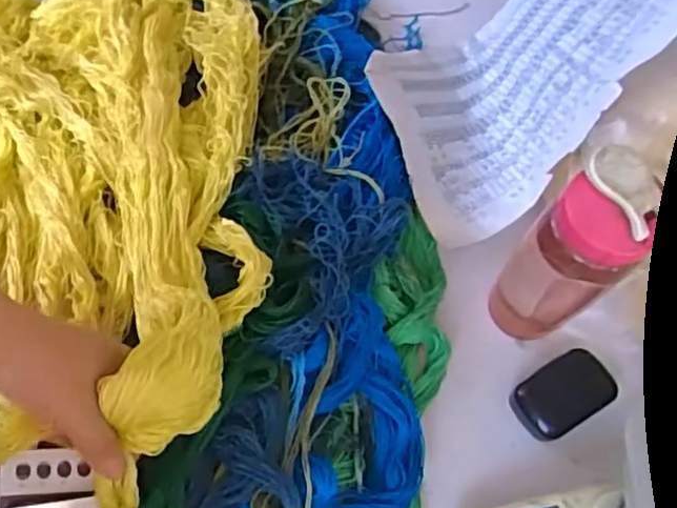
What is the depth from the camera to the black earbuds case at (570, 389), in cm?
54.5
